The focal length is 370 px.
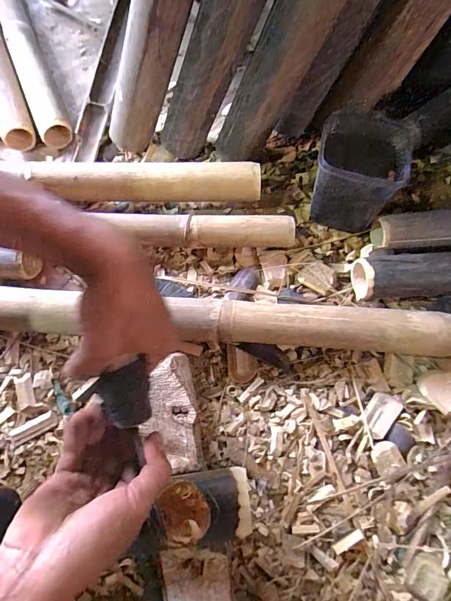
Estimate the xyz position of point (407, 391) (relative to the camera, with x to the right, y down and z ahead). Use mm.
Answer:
(237, 119, 487)

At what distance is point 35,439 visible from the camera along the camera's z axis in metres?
0.471

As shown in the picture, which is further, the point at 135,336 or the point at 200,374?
the point at 200,374

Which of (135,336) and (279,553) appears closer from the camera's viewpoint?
(135,336)

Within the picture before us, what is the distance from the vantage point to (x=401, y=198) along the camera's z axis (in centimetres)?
60.1

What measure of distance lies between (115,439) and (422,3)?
604 millimetres

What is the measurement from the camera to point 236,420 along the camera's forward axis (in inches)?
18.83

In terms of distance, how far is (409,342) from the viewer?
452mm

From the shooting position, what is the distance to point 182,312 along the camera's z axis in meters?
0.464

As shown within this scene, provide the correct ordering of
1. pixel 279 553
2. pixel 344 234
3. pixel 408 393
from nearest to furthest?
pixel 279 553 → pixel 408 393 → pixel 344 234

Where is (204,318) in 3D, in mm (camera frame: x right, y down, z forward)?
(-26, 22, 460)

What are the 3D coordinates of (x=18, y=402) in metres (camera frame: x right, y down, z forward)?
(-0.267, 0.132, 0.481)

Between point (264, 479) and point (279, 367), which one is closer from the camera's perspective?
point (264, 479)

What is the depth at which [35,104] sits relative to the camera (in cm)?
62.2

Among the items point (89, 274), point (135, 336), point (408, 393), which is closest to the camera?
point (89, 274)

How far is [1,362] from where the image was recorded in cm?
49.9

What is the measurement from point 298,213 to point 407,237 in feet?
0.538

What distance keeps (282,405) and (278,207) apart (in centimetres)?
31.0

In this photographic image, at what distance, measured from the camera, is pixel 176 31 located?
1.555 ft

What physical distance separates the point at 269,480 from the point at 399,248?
14.02 inches

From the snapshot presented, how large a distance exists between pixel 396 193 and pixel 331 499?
1.517 ft

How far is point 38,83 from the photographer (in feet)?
2.007

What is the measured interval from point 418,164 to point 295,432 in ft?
1.571
